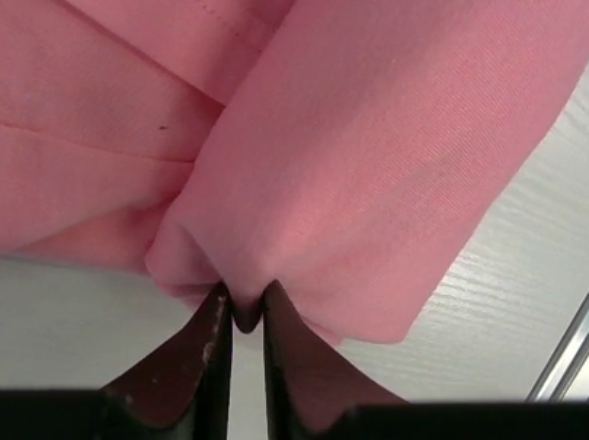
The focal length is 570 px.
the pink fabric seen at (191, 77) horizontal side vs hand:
left
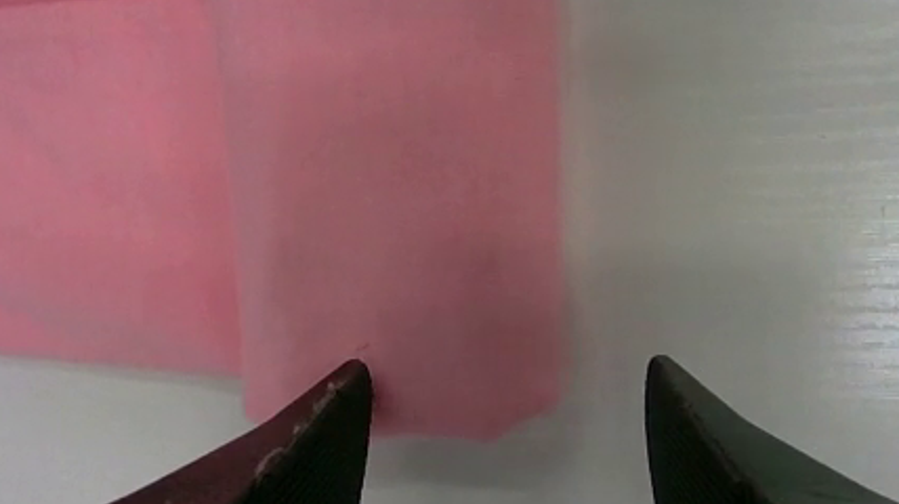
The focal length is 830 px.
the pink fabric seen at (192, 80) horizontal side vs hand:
left
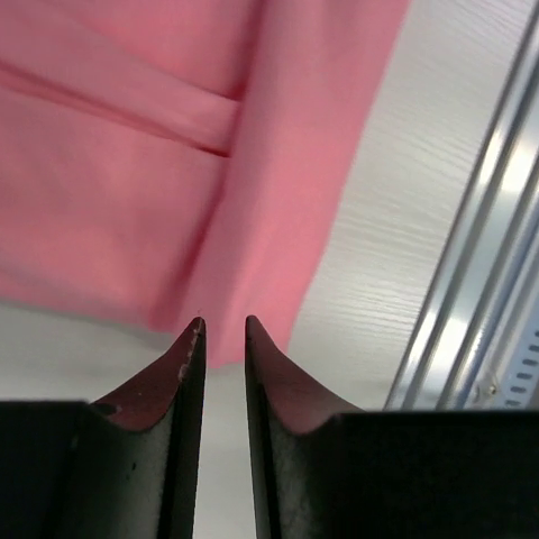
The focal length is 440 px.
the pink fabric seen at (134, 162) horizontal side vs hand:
left
